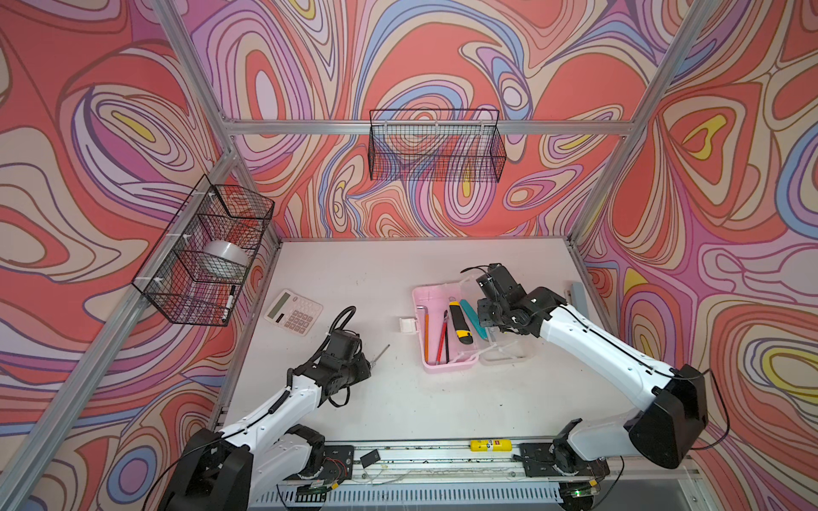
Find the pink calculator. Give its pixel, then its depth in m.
(291, 311), 0.999 m
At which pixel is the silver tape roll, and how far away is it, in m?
(219, 251), 0.749 m
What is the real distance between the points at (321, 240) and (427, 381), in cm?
72.8
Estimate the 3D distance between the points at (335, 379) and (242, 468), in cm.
23.6
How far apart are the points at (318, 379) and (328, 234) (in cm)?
76.4
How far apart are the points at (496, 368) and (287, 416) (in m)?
0.597
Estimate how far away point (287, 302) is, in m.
1.015
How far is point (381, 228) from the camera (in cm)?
124.2
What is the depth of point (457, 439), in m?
0.787
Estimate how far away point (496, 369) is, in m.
0.906
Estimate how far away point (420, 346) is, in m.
0.874
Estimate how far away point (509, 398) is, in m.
0.850
